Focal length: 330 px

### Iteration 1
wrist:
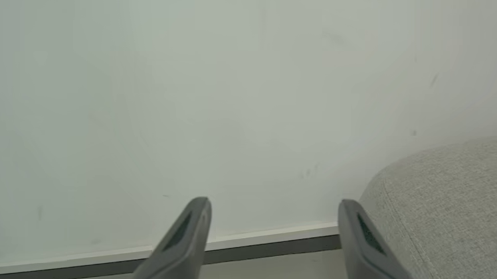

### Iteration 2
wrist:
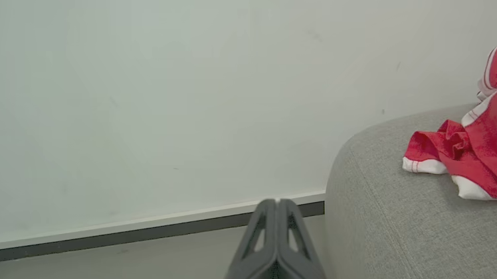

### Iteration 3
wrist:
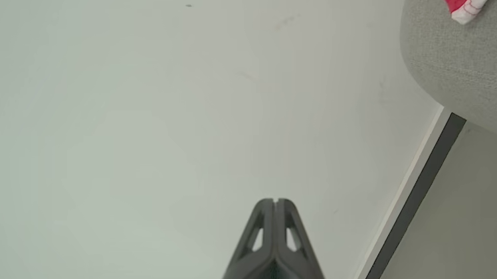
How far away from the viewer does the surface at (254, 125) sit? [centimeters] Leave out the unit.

65.6

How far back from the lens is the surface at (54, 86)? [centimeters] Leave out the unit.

63.4

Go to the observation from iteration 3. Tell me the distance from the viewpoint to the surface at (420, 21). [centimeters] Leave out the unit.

32.7

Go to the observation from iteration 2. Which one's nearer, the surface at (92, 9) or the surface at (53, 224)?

surface at (92, 9)

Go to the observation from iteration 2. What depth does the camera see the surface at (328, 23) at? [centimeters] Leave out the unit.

63.1

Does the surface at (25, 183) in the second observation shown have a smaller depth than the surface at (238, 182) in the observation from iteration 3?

Nope

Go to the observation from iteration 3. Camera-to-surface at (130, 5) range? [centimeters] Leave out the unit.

59.3

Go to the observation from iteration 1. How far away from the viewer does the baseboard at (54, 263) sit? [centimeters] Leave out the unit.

74.0

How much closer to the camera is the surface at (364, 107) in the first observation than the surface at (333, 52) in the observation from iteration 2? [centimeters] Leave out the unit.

9.8

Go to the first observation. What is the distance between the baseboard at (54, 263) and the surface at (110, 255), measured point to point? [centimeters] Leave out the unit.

13.9

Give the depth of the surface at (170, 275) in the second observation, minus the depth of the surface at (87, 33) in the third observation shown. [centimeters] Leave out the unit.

12.5

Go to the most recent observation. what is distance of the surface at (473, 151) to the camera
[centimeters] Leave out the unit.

62.5

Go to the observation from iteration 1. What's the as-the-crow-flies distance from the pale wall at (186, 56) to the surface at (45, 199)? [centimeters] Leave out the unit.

42.7

